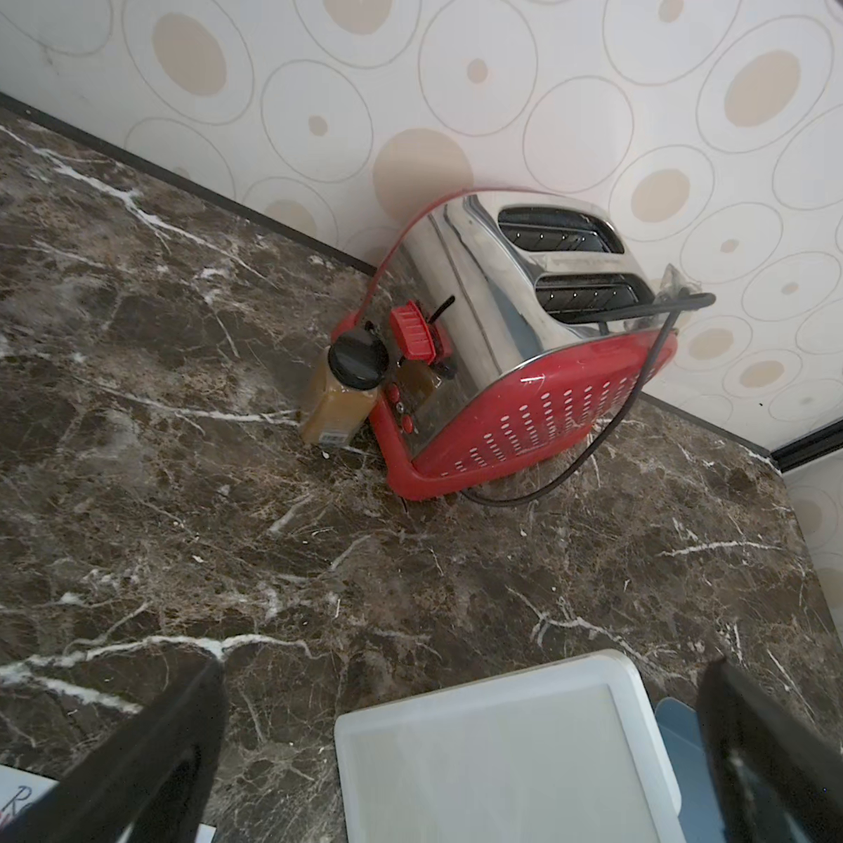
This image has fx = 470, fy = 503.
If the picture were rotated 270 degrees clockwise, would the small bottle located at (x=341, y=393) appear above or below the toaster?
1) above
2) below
2
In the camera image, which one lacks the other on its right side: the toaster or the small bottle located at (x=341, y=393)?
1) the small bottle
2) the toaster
2
